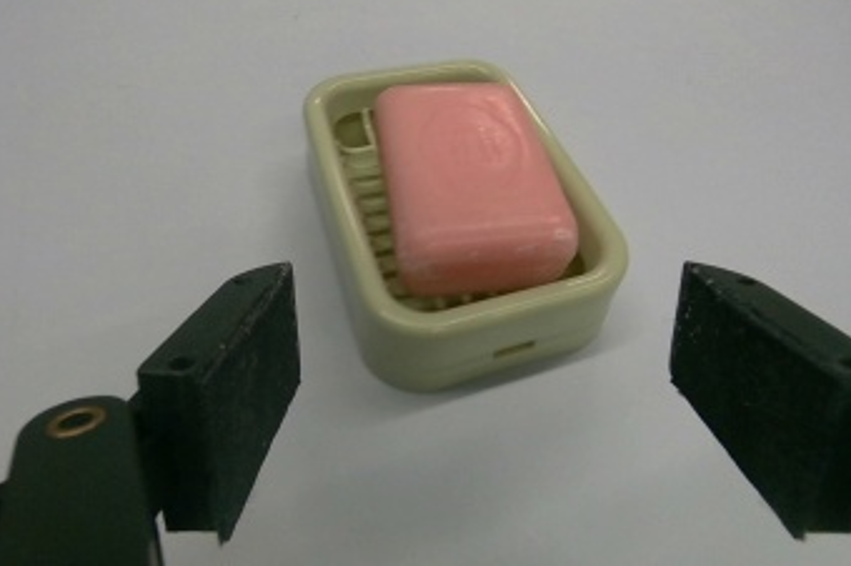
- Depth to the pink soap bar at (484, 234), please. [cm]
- ~15.3 centimetres
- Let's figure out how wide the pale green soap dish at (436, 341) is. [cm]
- ~8.6 centimetres
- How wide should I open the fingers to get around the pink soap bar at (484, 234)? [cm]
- ~5.2 centimetres
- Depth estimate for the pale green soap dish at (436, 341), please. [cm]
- ~14.9 centimetres
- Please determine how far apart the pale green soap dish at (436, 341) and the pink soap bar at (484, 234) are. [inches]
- ~1.3 inches
